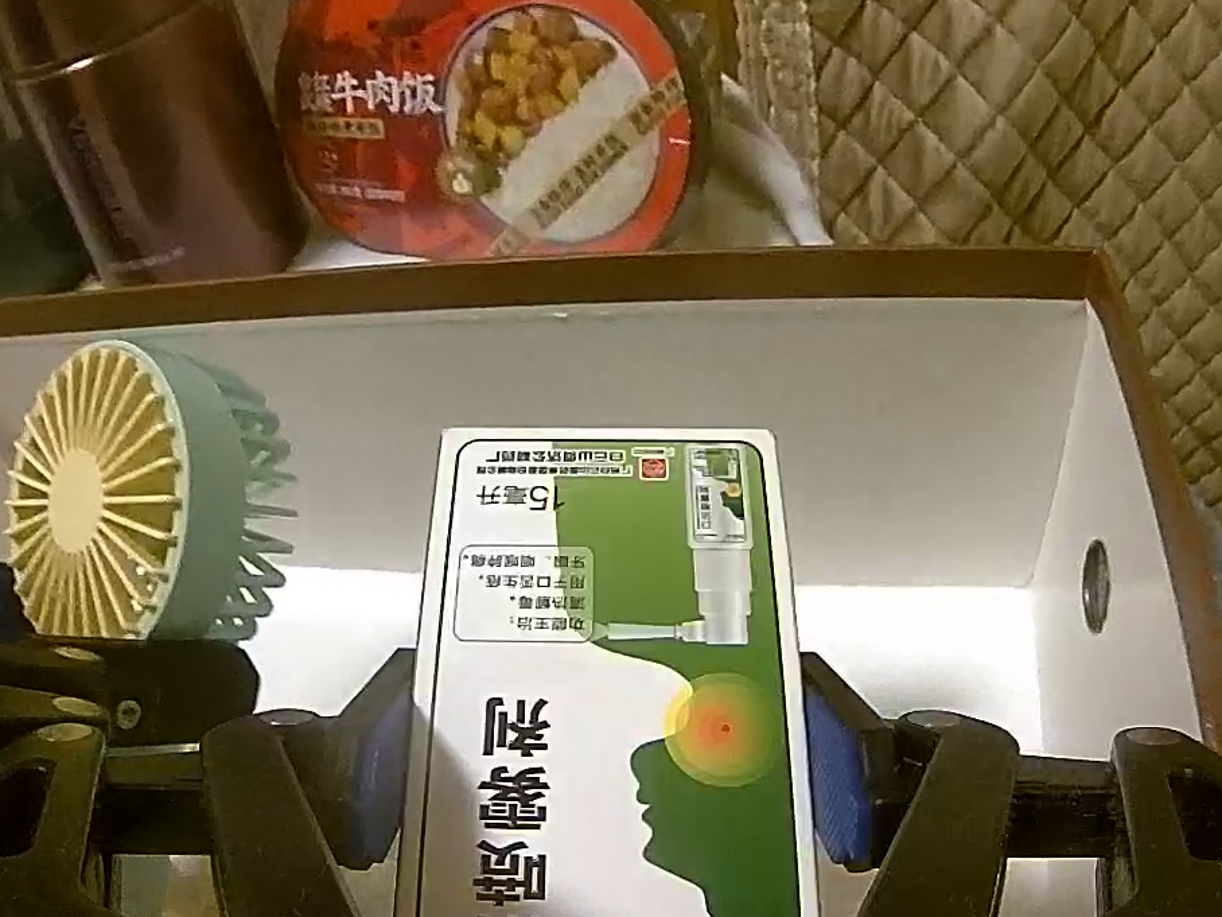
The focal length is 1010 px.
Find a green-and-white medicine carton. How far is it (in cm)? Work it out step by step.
Pixel: (611, 687)
Edge pixels: (415, 687), (804, 697)
Span in the image = sqrt((804 - 415)**2 + (697 - 687)**2) = 389 px
True span ~ 4.8 cm
Depth = focal length * true span / span in the image = 1010 * 4.8 / 389 = 12.5 cm
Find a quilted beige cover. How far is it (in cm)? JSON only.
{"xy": [1096, 81], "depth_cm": 42.8}
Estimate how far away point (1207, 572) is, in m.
0.142
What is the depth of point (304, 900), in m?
0.065
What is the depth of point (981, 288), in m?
0.202
